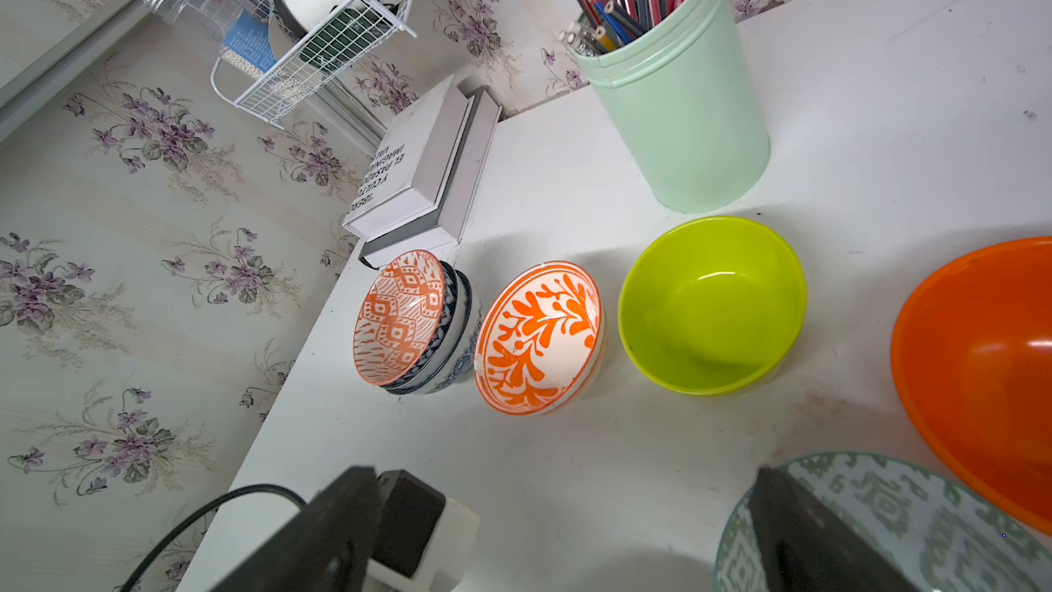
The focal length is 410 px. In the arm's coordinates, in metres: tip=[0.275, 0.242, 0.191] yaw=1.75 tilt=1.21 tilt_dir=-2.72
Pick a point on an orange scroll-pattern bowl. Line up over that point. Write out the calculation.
Orange scroll-pattern bowl: pixel (538, 342)
Where the gripper would land: (721, 550)
Error right in the image ≈ -0.130 m
Error up in the image ≈ 0.147 m
Image right, in the arm's axes = (cos(yaw), sin(yaw)) = (cos(1.75), sin(1.75)) = (-0.178, 0.984)
Image up, in the arm's axes = (-sin(yaw), cos(yaw)) = (-0.984, -0.178)
Move = error right × image right + error up × image up = -0.130 × (-0.178, 0.984) + 0.147 × (-0.984, -0.178) = (-0.122, -0.154) m
Target = tip + move = (0.275, 0.242) + (-0.122, -0.154) = (0.153, 0.088) m
Distance to move = √((-0.122)² + (-0.154)²) = 0.196 m
Lined up already (within 0.02 m)? 0.196 ≥ 0.02, so no
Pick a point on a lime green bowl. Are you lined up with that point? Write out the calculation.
Lime green bowl: pixel (715, 289)
Where the gripper would land: (721, 550)
Error right in the image ≈ 0.019 m
Error up in the image ≈ 0.147 m
Image right, in the arm's axes = (cos(yaw), sin(yaw)) = (cos(1.75), sin(1.75)) = (-0.178, 0.984)
Image up, in the arm's axes = (-sin(yaw), cos(yaw)) = (-0.984, -0.178)
Move = error right × image right + error up × image up = 0.019 × (-0.178, 0.984) + 0.147 × (-0.984, -0.178) = (-0.148, -0.007) m
Target = tip + move = (0.275, 0.242) + (-0.148, -0.007) = (0.127, 0.235) m
Distance to move = √((-0.148)² + (-0.007)²) = 0.148 m
Lined up (within 0.02 m)? 0.148 ≥ 0.02, so no
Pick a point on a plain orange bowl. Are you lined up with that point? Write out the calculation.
Plain orange bowl: pixel (1019, 329)
Where the gripper would land: (721, 550)
Error right in the image ≈ 0.142 m
Error up in the image ≈ 0.075 m
Image right, in the arm's axes = (cos(yaw), sin(yaw)) = (cos(1.75), sin(1.75)) = (-0.178, 0.984)
Image up, in the arm's axes = (-sin(yaw), cos(yaw)) = (-0.984, -0.178)
Move = error right × image right + error up × image up = 0.142 × (-0.178, 0.984) + 0.075 × (-0.984, -0.178) = (-0.099, 0.126) m
Target = tip + move = (0.275, 0.242) + (-0.099, 0.126) = (0.176, 0.368) m
Distance to move = √((-0.099)² + 0.126²) = 0.160 m
Lined up (within 0.02 m)? 0.160 ≥ 0.02, so no
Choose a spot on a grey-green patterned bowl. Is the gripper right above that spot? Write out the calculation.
Grey-green patterned bowl: pixel (961, 551)
Where the gripper would land: (721, 550)
Error right in the image ≈ 0.084 m
Error up in the image ≈ -0.001 m
Image right, in the arm's axes = (cos(yaw), sin(yaw)) = (cos(1.75), sin(1.75)) = (-0.178, 0.984)
Image up, in the arm's axes = (-sin(yaw), cos(yaw)) = (-0.984, -0.178)
Move = error right × image right + error up × image up = 0.084 × (-0.178, 0.984) + (-0.001) × (-0.984, -0.178) = (-0.014, 0.083) m
Target = tip + move = (0.275, 0.242) + (-0.014, 0.083) = (0.261, 0.325) m
Distance to move = √((-0.014)² + 0.083²) = 0.084 m
Lined up (within 0.02 m)? 0.084 ≥ 0.02, so no
